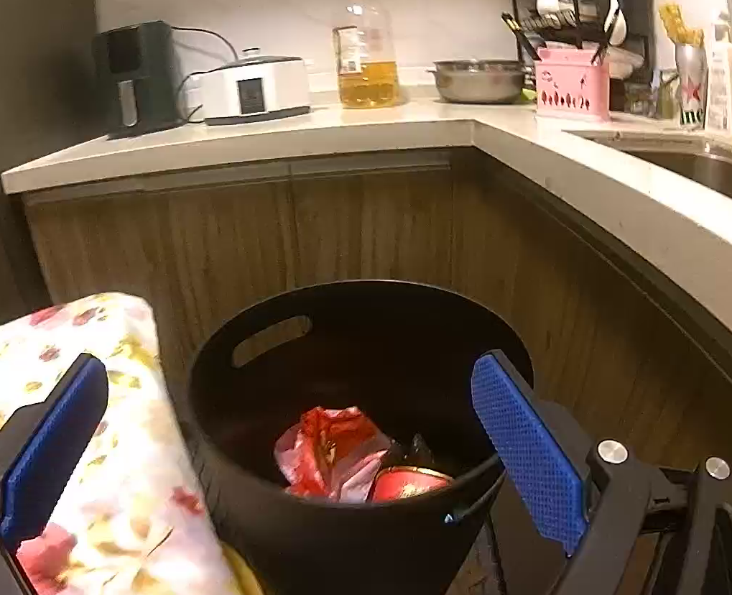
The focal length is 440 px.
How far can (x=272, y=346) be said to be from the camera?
369 millimetres

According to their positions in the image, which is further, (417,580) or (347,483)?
(347,483)

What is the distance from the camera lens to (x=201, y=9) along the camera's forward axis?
102.8cm

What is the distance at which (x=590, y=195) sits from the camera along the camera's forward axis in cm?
36.4

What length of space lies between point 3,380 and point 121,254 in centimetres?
51.0

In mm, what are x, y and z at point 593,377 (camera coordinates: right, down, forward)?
(250, 93, 434)

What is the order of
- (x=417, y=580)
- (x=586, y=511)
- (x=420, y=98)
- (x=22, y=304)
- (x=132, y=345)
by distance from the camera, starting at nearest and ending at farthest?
(x=586, y=511)
(x=417, y=580)
(x=132, y=345)
(x=22, y=304)
(x=420, y=98)

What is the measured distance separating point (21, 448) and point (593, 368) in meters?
0.487

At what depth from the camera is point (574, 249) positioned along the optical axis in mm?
471

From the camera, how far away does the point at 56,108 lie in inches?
33.74

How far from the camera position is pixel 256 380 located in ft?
1.161

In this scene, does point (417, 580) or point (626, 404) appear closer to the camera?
point (417, 580)

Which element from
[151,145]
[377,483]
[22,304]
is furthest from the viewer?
[22,304]

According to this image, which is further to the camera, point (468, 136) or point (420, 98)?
point (420, 98)

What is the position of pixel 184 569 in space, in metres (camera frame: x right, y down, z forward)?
(-0.098, 0.167, 0.213)

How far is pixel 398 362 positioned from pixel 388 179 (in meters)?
0.465

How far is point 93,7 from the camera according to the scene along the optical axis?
0.950m

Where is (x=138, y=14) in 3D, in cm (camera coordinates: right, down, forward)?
(-66.5, -85.1, 100.6)

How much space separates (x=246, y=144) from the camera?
71.3 centimetres

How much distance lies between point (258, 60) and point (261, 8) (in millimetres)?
334

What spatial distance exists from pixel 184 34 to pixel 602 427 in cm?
134.9

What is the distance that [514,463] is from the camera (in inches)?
3.86

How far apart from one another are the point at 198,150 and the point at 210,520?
630 mm
